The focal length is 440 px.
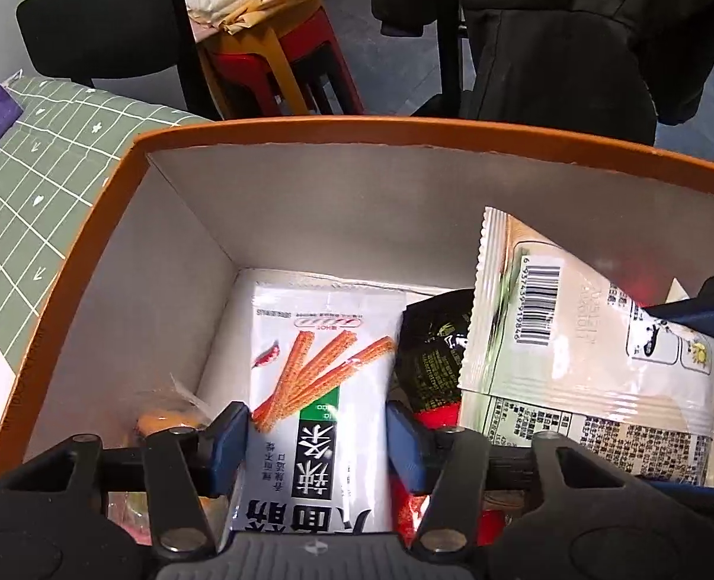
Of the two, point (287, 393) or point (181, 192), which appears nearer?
point (287, 393)

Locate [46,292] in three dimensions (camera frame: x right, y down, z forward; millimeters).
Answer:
(-248, 0, 293)

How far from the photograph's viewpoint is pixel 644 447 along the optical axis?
9.7cm

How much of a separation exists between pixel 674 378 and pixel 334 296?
122mm

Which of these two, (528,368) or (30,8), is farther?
(30,8)

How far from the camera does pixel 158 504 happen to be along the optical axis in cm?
6.6

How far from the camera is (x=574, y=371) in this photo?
112mm

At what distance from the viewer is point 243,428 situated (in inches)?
5.22

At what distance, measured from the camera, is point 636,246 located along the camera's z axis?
0.490 feet

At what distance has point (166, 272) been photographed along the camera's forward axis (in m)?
0.193

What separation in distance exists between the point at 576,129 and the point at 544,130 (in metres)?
0.465

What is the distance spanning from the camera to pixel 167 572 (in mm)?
49

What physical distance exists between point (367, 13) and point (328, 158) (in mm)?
1983

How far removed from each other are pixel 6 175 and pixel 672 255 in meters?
0.627

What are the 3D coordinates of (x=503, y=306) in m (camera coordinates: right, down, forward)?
(0.046, 0.005, 0.134)

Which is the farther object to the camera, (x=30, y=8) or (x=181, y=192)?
(x=30, y=8)

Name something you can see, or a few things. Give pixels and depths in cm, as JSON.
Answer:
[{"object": "green grid tablecloth", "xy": [35, 195], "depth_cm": 36.2}, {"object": "black pack", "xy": [432, 349], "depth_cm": 19.1}, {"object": "black chair", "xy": [106, 12], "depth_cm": 44.0}, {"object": "barcode", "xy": [538, 301], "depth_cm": 12.6}, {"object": "orange-rimmed white box", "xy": [372, 133], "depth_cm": 13.9}, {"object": "dark coat", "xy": [580, 12], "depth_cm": 38.3}]

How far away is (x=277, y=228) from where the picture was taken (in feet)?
0.686
